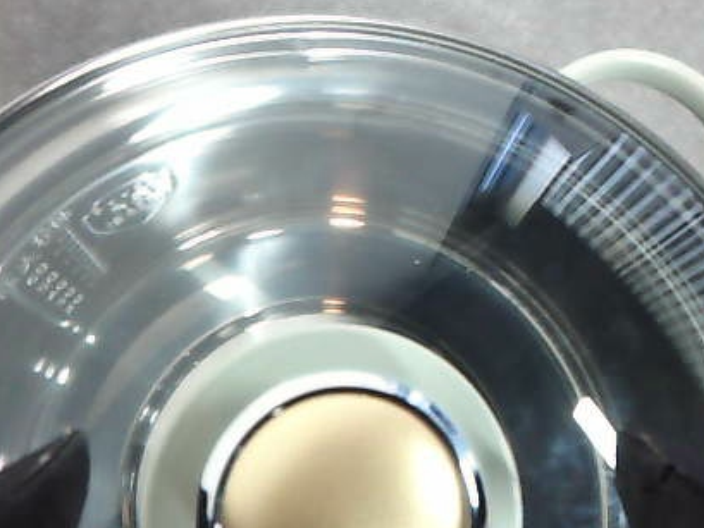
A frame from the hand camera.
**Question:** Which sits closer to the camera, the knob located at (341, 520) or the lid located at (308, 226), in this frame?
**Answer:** the knob

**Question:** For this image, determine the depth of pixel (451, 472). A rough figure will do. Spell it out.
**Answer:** five inches

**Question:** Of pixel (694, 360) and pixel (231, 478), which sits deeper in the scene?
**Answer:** pixel (694, 360)

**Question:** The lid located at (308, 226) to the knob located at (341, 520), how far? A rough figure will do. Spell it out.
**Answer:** four inches

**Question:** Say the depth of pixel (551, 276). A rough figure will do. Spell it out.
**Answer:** nine inches

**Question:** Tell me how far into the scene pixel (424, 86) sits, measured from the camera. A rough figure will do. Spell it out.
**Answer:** eight inches

